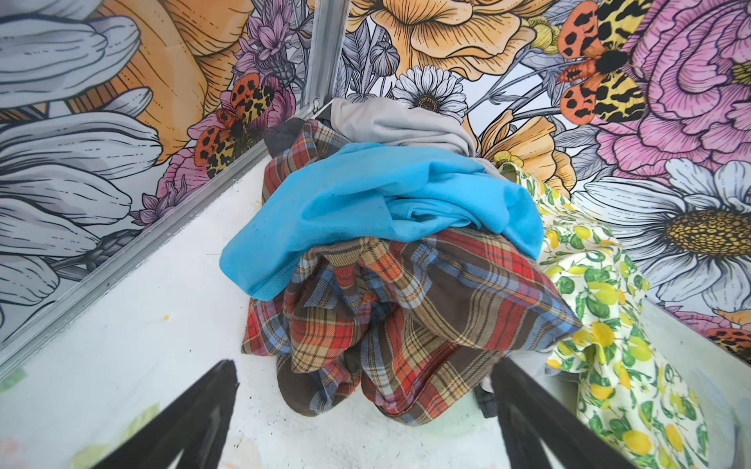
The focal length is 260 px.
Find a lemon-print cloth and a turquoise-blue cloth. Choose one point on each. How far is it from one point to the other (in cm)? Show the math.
Lemon-print cloth: at (637, 406), depth ≈ 28.2 cm
Turquoise-blue cloth: at (379, 191), depth ≈ 18.6 cm
Difference across the image ≈ 34.7 cm
Depth difference = 28.2 − 18.6 = 9.6 cm
Distance = √(difference across the image² + depth difference²) = √(34.7² + 9.6²) = 36.0 cm
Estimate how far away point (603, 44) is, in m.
0.31
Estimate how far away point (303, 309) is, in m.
0.19
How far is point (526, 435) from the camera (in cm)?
8.2
